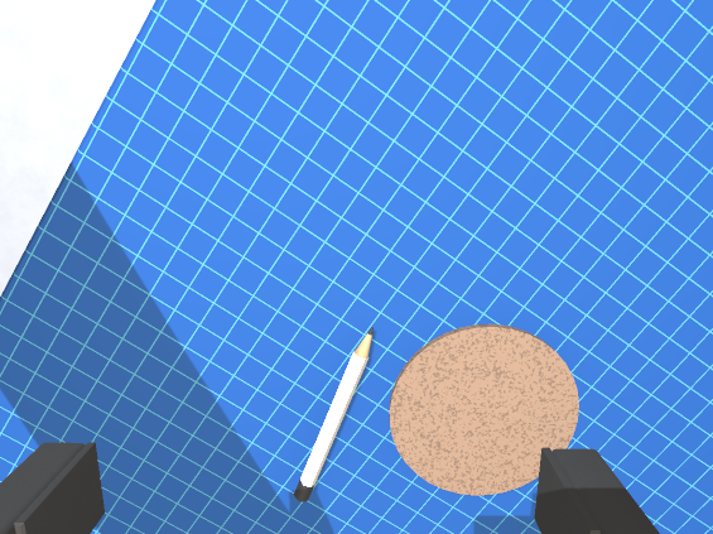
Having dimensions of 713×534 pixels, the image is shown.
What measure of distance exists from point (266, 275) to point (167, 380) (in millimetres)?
76

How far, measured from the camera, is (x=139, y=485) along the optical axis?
27.3cm

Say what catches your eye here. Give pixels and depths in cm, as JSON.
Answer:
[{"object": "coaster", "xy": [482, 409], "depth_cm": 25.7}, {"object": "pencil", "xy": [333, 419], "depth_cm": 25.5}]

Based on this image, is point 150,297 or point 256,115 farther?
point 150,297

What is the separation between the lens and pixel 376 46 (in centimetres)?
21.8

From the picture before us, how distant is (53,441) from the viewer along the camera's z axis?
0.874 feet

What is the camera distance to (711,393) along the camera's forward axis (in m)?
0.26

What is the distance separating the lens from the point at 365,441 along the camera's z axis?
0.27 m

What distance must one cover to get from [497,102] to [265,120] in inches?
3.97

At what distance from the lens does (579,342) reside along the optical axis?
0.25 m

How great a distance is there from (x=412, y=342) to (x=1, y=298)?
19.9 cm

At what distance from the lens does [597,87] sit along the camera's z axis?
222 millimetres

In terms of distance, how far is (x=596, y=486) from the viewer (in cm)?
10.6

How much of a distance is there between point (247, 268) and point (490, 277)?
11.4cm

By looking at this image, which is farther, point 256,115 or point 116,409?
point 116,409

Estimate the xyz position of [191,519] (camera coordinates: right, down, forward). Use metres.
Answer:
(-0.090, 0.137, 0.279)

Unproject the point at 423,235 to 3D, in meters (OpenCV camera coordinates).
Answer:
(0.031, -0.015, 0.239)
